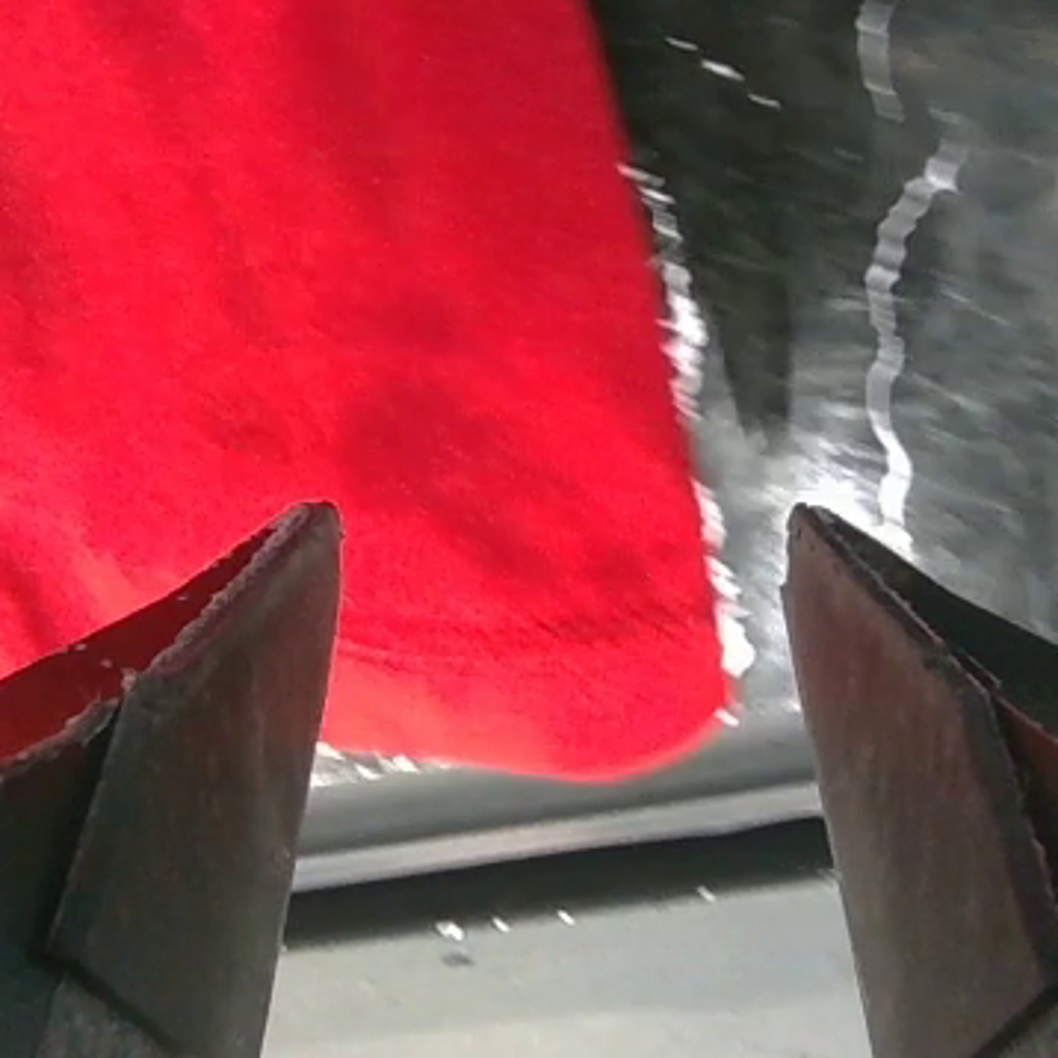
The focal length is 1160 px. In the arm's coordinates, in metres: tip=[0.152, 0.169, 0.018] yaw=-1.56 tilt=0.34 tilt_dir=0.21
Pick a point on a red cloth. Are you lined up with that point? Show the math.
Red cloth: pixel (116, 178)
Where the gripper would land: (563, 484)
Offset right in the image ≈ -0.054 m
Offset up in the image ≈ 0.044 m
Image right, in the arm's axes = (cos(yaw), sin(yaw)) = (cos(-1.56), sin(-1.56)) = (0.011, -1.000)
Image up, in the arm's axes = (-sin(yaw), cos(yaw)) = (1.000, 0.011)
Move = offset right × image right + offset up × image up = -0.054 × (0.011, -1.000) + 0.044 × (1.000, 0.011) = (0.043, 0.054) m
Target = tip + move = (0.152, 0.169) + (0.043, 0.054) = (0.195, 0.223) m
Distance to move = √(0.043² + 0.054²) = 0.069 m
Lined up (within 0.02 m)? 0.069 ≥ 0.02, so no
